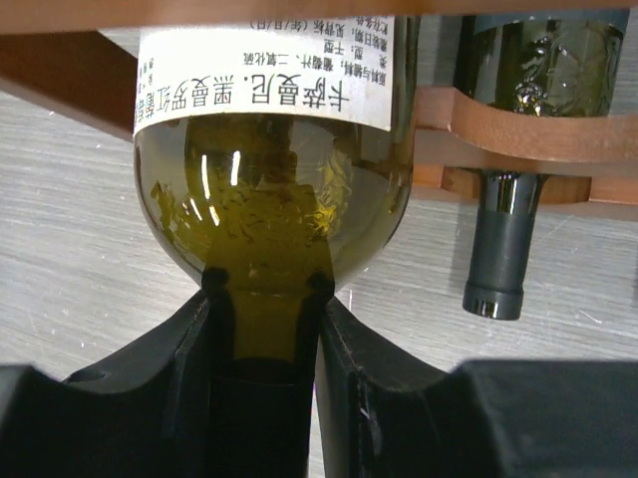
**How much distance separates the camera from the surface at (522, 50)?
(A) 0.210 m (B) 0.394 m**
A

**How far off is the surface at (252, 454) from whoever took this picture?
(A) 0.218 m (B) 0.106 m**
B

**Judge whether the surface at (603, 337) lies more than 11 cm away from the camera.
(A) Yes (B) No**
A

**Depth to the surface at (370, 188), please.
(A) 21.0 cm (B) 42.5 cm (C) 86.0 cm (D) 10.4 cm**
D

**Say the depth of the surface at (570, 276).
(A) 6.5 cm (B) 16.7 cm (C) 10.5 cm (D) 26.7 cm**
D

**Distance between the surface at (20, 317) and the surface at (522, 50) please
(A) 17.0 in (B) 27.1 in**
A

